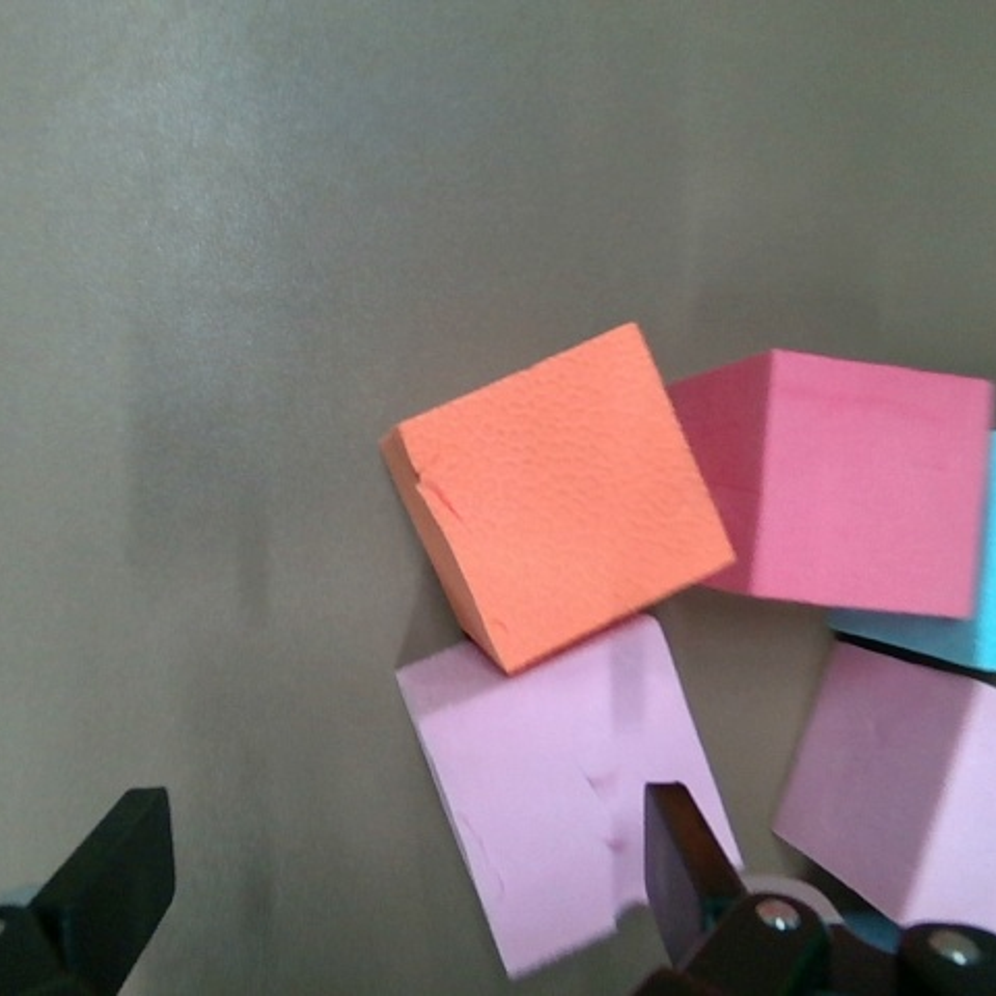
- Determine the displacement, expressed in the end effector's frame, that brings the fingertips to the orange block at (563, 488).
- right 3.3 cm, up 6.1 cm, forward 1.7 cm
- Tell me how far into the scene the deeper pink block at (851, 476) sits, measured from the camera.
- about 19.0 cm
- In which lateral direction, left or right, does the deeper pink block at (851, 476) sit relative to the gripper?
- right
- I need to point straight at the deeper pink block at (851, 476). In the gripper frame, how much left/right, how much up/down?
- right 10.4 cm, up 6.2 cm
